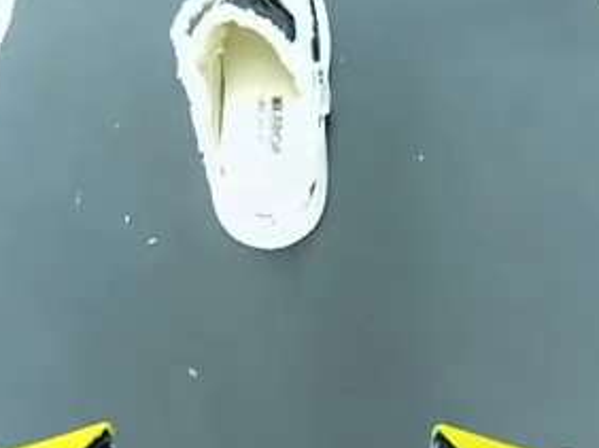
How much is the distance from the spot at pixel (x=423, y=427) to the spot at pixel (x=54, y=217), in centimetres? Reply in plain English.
My estimate is 31.8cm.
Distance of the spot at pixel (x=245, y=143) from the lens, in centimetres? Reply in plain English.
Looks like 30.2cm.
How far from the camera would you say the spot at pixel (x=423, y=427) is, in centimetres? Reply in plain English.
It's about 26.6cm away.
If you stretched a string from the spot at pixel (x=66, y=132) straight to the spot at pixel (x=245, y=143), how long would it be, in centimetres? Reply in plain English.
roughly 16.8cm
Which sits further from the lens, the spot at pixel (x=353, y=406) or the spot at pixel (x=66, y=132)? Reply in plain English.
I think the spot at pixel (x=66, y=132).
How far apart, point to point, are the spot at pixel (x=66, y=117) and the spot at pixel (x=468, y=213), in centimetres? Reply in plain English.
About 33.8cm apart.
